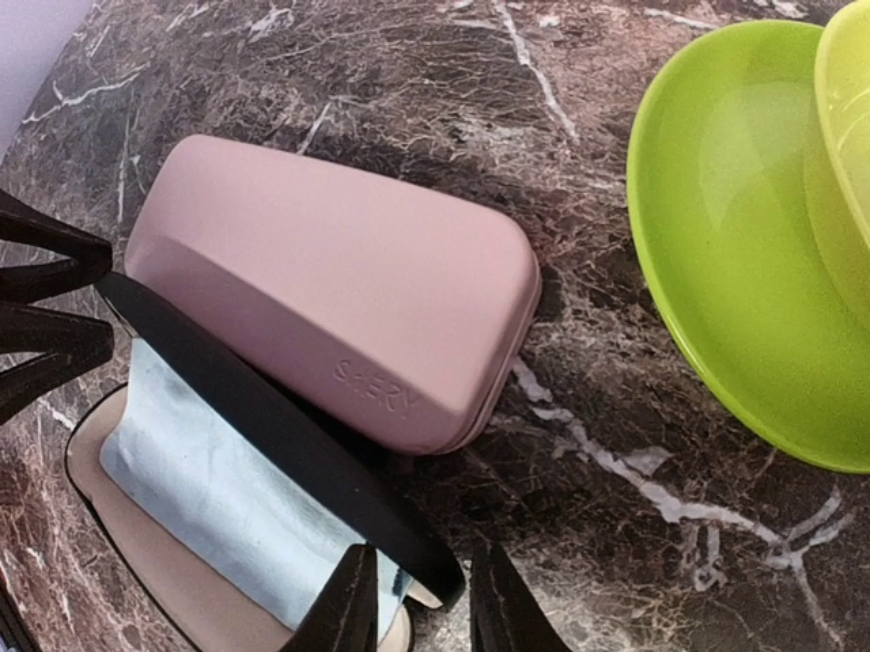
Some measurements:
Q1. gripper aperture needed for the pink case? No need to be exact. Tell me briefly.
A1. 66 millimeters, roughly.

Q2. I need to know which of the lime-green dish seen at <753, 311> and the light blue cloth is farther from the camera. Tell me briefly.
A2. The light blue cloth.

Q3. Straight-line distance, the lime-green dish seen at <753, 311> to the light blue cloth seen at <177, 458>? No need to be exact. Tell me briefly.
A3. My estimate is 203 millimeters.

